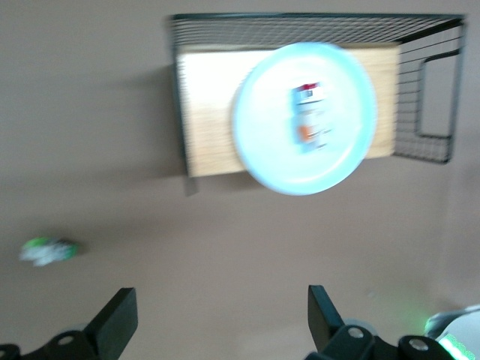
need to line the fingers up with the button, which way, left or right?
right
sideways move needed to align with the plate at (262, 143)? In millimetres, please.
34 mm right
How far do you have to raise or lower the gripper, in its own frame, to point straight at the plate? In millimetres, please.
94 mm up
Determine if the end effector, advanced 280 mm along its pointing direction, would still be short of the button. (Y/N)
N
